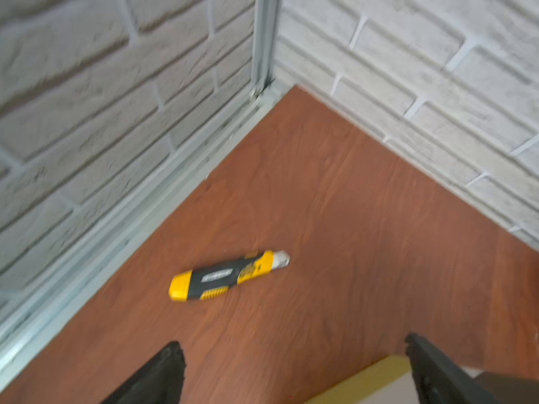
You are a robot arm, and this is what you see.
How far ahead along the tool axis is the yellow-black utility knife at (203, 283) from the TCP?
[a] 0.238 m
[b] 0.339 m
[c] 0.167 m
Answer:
[c] 0.167 m
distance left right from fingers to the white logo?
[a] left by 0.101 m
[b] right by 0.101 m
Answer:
[a] left by 0.101 m
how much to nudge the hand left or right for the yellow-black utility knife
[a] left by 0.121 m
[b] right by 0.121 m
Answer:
[a] left by 0.121 m
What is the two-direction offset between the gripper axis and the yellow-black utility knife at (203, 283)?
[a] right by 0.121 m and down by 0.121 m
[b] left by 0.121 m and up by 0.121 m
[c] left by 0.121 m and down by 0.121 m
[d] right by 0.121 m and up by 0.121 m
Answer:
[c] left by 0.121 m and down by 0.121 m
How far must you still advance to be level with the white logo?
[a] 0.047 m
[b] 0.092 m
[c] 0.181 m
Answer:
[c] 0.181 m
